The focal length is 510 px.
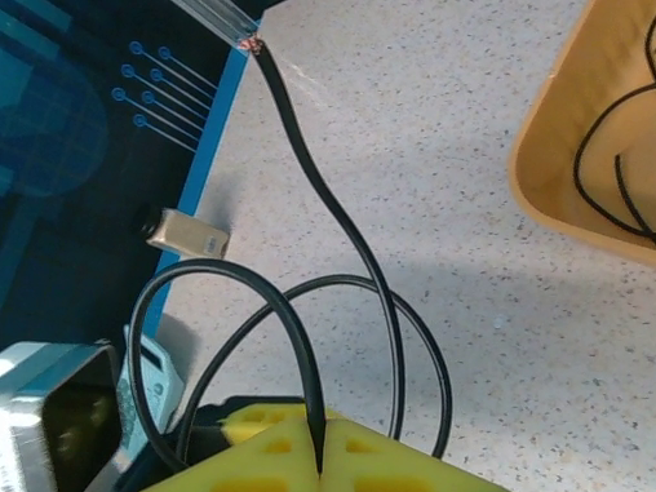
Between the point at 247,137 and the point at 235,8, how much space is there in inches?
9.88

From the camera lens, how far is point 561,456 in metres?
0.30

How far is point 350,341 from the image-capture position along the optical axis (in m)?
0.43

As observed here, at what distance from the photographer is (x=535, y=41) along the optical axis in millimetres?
416

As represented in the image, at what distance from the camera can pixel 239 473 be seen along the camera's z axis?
2.78 inches

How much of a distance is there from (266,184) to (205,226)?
87 mm

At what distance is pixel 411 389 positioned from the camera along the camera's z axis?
37.7 centimetres

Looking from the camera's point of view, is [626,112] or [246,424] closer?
[246,424]

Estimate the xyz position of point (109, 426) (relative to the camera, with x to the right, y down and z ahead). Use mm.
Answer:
(-79, 65, 177)

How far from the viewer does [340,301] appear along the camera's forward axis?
0.46 m

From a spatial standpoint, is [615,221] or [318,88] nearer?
[615,221]

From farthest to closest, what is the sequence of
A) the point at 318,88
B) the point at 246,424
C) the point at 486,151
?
1. the point at 318,88
2. the point at 486,151
3. the point at 246,424

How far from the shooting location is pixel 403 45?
0.52m

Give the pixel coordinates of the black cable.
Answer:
[288,115]

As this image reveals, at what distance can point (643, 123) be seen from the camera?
1.085ft

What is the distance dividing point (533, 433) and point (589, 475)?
0.122 ft

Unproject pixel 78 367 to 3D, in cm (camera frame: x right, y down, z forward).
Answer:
(-8.1, 3.9, 16.0)

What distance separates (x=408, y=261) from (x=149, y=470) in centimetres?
27.6

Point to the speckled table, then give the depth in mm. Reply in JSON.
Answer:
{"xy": [481, 101], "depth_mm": 431}
